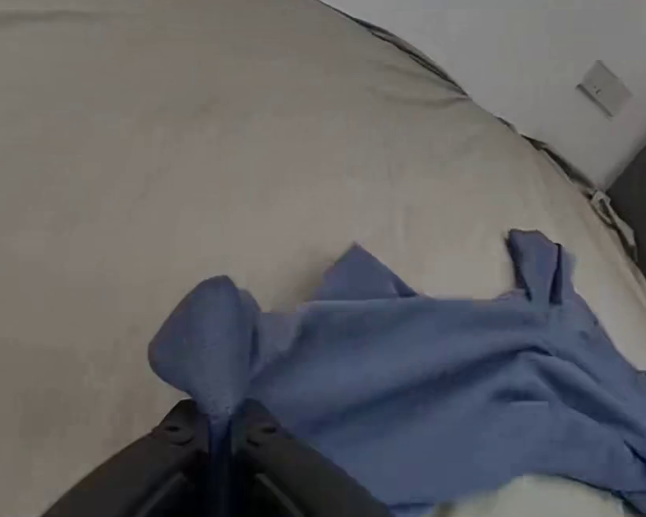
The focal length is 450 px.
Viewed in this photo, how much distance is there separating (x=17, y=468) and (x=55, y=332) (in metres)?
0.070

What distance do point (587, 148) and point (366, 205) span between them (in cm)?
116.9

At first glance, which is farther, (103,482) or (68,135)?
(68,135)

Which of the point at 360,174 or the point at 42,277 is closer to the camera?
the point at 42,277

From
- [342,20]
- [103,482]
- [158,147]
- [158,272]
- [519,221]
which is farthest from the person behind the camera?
[342,20]

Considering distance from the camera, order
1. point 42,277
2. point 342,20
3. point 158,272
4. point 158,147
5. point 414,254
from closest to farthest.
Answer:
1. point 42,277
2. point 158,272
3. point 158,147
4. point 414,254
5. point 342,20

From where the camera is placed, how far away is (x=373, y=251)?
1.248 feet

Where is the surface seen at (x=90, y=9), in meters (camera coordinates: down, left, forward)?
(-0.271, 0.243, 0.388)

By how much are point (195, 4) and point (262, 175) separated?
360 mm

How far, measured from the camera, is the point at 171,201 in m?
0.285

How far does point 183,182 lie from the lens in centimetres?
30.3

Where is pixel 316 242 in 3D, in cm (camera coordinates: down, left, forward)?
(-1.2, 0.5, 34.6)

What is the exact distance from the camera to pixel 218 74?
0.434m

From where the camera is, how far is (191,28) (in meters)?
0.480

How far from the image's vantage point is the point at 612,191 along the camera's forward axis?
1183mm

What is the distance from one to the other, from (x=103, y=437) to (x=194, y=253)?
129 mm

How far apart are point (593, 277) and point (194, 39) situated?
75.5 cm

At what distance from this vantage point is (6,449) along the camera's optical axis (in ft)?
0.471

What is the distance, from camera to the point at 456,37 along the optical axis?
1.017 meters

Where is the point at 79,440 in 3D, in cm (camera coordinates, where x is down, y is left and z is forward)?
(8.3, 10.1, 16.6)

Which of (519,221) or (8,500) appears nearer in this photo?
(8,500)

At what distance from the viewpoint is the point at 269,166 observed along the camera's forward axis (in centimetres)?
37.5

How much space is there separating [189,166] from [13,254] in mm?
154
